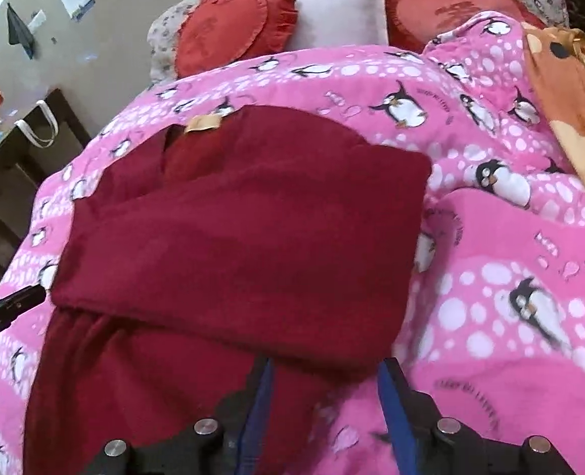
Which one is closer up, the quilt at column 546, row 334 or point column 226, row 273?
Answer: It's the quilt at column 546, row 334.
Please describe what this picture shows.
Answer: A dark red piece of folded cloth lies on a bright pink, patterned bedcover, with cushions behind it and parts of a gripper visible at the edges.
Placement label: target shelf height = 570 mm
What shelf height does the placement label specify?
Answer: The placement label specifies a shelf height of 570 mm.
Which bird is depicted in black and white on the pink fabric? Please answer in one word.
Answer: Penguin
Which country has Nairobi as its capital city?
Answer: Nairobi is the capital city of Kenya.
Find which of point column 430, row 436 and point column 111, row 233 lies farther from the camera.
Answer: It would be point column 111, row 233.
